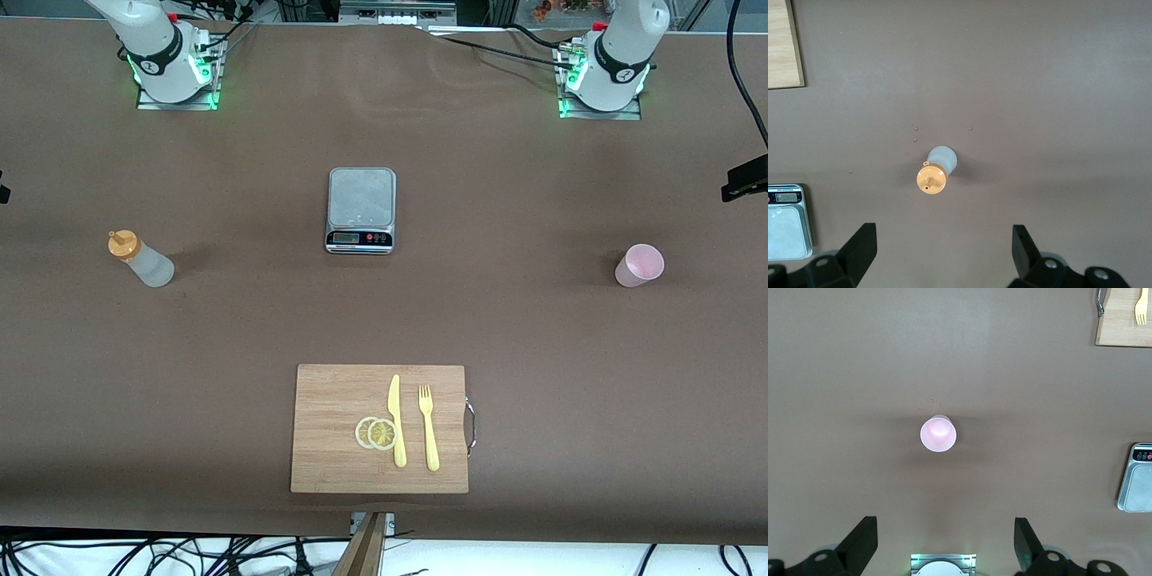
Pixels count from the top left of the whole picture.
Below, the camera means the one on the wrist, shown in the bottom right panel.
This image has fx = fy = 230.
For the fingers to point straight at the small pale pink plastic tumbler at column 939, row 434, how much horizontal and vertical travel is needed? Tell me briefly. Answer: Move the gripper 4.4 centimetres to the left and 2.9 centimetres up.
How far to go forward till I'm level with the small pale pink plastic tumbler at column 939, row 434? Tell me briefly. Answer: Estimated 39.6 centimetres.
